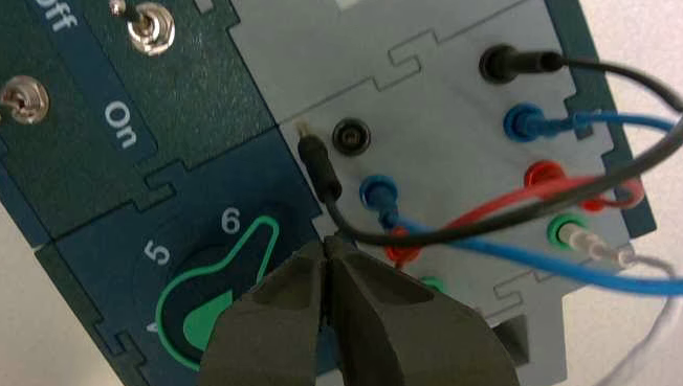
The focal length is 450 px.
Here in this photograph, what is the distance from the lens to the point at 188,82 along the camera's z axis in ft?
0.495

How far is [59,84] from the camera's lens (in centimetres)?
14.8

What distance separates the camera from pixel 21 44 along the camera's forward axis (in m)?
0.143

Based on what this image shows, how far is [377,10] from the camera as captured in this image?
150mm

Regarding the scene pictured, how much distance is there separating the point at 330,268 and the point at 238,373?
56 millimetres

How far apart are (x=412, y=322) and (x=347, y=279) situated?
27 millimetres

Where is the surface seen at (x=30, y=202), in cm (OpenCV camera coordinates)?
(-11.9, 0.4, 15.9)

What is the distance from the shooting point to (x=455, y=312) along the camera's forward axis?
88 mm

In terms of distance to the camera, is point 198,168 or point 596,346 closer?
point 198,168

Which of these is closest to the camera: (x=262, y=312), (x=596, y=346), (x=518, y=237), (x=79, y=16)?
(x=262, y=312)

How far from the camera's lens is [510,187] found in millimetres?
169

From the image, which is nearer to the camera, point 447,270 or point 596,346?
point 447,270

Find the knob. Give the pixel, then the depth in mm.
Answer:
(206,295), 151 mm

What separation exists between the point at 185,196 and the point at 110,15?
6.8 cm

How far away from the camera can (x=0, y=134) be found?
5.95 inches

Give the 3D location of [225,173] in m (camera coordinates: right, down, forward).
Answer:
(-0.043, -0.007, 0.161)

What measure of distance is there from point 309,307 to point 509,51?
109mm

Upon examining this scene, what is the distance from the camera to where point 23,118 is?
14.9 centimetres
